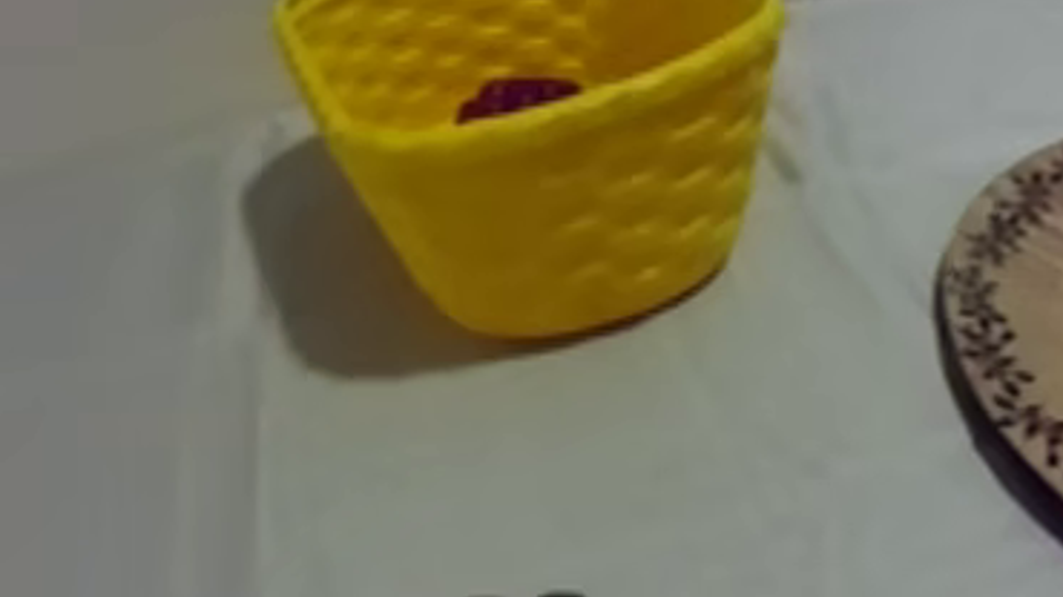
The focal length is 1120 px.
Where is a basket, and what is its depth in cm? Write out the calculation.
Position in the image: (555, 208)
Edges: (356, 186), (776, 37)
Apparent size = √((776 − 356)² + (186 − 37)²) = 446 px
True size ≈ 17.1 cm
Distance from the camera = focal length × true size ÷ apparent size = 1120 × 17.1 ÷ 446 = 42.9 cm
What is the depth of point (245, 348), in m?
0.500
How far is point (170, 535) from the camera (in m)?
0.418
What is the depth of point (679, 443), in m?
0.407
